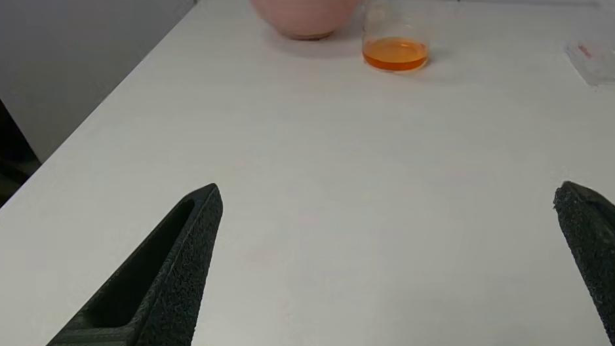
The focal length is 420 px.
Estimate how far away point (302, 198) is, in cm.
31.3
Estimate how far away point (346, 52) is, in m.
0.487
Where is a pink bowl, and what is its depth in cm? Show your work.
Location: (307, 5)
Endpoints: (255, 8), (354, 8)
Span in the image = 354 - 255 = 99 px
Physical span ~ 11.4 cm
Distance from the camera = focal length * physical span / span in the image = 420 * 11.4 / 99 = 48.4 cm
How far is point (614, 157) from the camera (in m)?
0.350
